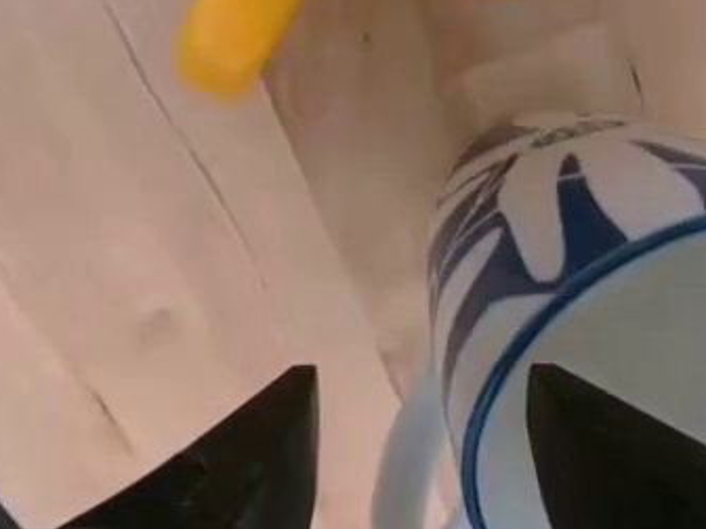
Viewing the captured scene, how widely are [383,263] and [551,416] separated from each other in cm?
11.9

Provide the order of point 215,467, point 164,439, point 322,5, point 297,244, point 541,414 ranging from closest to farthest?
point 215,467
point 541,414
point 322,5
point 297,244
point 164,439

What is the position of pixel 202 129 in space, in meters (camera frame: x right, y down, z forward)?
(-0.041, -0.037, 0.190)

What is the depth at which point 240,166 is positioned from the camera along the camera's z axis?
19.5cm

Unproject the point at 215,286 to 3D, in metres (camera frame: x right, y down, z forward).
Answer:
(-0.042, 0.007, 0.210)

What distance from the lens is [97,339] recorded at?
21.5 cm

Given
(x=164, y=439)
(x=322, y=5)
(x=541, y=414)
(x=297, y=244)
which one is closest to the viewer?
(x=541, y=414)

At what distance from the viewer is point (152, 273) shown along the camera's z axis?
207 millimetres

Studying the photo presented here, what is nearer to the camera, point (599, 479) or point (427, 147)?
point (599, 479)

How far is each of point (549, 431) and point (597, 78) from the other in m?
0.126

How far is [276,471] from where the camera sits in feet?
0.251

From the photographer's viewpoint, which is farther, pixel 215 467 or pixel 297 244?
pixel 297 244

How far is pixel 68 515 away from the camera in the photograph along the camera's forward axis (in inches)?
9.58

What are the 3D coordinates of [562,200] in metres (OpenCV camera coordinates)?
(0.037, -0.011, 0.120)

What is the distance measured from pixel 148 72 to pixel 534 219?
11.5 cm

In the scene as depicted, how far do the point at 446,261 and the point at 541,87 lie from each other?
0.234 feet

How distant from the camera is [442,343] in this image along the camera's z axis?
0.128 m

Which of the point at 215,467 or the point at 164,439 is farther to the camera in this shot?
the point at 164,439

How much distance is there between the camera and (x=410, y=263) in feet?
0.684

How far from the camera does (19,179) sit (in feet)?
0.637

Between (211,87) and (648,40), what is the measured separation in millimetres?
127

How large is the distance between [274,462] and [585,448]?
3.7 centimetres

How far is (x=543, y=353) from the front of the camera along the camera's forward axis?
0.340 feet
